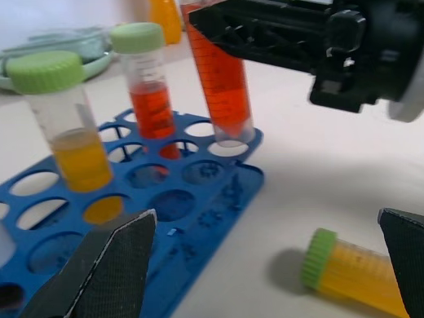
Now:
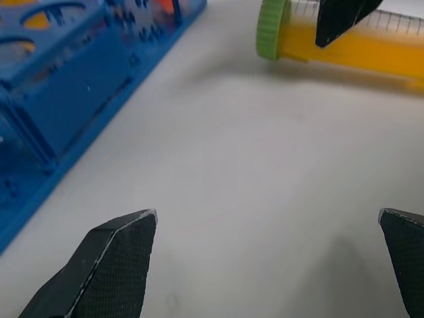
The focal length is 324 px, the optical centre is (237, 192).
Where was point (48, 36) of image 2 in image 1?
hidden
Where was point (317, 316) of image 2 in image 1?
out of view
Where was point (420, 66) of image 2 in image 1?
out of view
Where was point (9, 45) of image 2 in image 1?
hidden
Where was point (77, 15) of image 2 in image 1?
hidden
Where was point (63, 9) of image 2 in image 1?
hidden
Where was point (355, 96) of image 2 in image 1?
out of view
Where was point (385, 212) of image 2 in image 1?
on the gripper
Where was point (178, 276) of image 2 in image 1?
out of view
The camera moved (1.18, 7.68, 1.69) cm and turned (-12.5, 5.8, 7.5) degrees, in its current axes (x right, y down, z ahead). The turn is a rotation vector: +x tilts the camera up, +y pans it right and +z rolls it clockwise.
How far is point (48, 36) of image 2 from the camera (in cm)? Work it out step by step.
Match in image 1: hidden, so can't triangulate
Depth ≈ 12.5 cm
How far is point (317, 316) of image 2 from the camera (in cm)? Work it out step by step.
Match in image 1: out of view, so can't triangulate
Depth ≈ 9.5 cm
